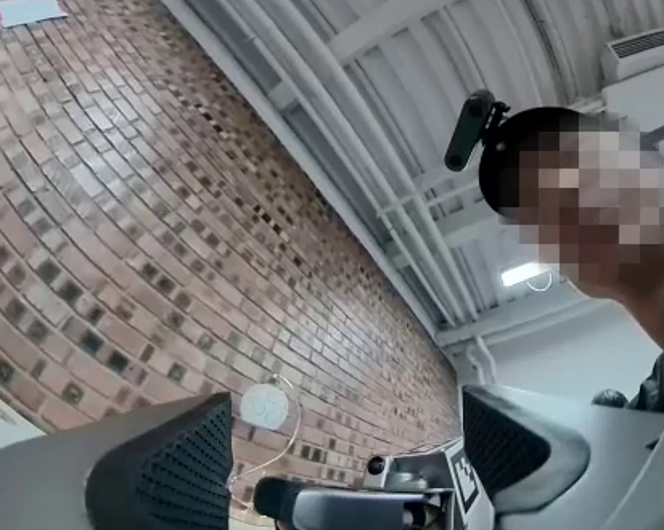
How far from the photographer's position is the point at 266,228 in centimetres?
105.3

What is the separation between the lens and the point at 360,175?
162.1 cm

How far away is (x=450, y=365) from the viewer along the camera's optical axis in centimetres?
278.6

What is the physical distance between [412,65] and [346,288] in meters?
1.66

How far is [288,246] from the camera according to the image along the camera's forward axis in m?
1.14

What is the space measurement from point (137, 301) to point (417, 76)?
6.775 feet

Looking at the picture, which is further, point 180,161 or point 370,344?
point 370,344

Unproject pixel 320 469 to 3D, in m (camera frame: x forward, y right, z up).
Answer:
(0.764, -0.057, -0.787)

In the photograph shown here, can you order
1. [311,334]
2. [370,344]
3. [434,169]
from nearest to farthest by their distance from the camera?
1. [311,334]
2. [370,344]
3. [434,169]

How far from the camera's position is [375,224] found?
236.6 cm

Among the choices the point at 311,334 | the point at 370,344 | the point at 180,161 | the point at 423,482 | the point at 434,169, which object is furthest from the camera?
the point at 434,169

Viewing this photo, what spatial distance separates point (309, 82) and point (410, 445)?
94.21 inches

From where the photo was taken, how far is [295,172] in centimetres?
142.3

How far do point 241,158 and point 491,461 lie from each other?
4.182 ft

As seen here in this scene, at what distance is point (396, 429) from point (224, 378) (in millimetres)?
1145

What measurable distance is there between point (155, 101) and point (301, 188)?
873 millimetres

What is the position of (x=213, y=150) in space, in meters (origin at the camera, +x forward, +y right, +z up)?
(0.947, -0.517, 0.494)

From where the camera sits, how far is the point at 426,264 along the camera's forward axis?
198.7 centimetres

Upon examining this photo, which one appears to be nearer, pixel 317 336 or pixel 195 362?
pixel 195 362

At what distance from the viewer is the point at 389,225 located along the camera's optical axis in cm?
181.2

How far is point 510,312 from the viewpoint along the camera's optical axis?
239.6cm

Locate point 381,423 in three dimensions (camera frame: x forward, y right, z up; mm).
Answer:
(1185, 266, -887)

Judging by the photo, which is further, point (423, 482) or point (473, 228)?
point (473, 228)
